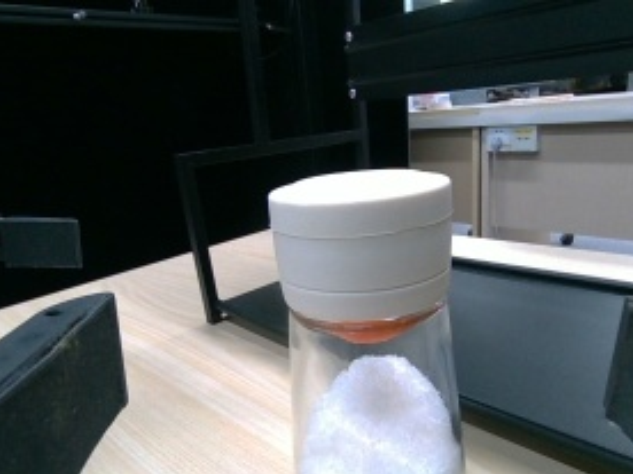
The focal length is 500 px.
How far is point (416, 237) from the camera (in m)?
0.139
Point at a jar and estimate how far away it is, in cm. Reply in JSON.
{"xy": [361, 223], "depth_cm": 13.4}
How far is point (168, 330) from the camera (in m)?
0.415
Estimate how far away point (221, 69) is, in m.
1.544
